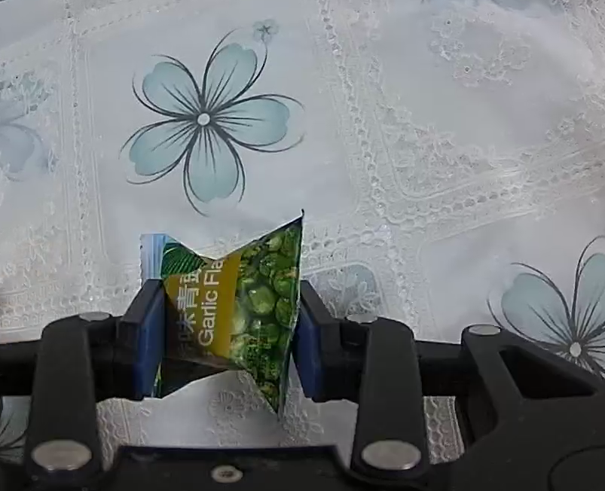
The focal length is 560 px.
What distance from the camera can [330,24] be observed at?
9.38 inches

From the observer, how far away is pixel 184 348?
13.2 cm

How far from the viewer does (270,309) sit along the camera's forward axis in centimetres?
12.7

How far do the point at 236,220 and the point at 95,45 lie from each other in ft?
0.394

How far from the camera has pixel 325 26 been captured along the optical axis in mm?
238

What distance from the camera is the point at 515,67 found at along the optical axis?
0.221 metres

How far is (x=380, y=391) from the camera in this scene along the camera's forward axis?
0.077 metres

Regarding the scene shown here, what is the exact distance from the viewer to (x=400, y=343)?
0.093 metres

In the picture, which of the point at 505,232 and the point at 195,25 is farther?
the point at 195,25

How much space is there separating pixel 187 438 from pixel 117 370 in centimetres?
12.8

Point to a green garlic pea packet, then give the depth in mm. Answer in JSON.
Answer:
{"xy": [263, 274], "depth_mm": 130}

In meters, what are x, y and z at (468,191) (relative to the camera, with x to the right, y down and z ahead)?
(0.066, -0.020, 0.216)

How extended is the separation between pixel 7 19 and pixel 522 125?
0.273m

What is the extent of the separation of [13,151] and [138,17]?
93 millimetres

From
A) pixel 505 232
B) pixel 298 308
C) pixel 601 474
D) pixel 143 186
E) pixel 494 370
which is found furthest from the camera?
pixel 143 186

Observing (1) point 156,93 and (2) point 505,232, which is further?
(1) point 156,93

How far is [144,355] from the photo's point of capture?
0.338 ft

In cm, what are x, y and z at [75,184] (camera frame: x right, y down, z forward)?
(-10.3, -2.6, 24.1)
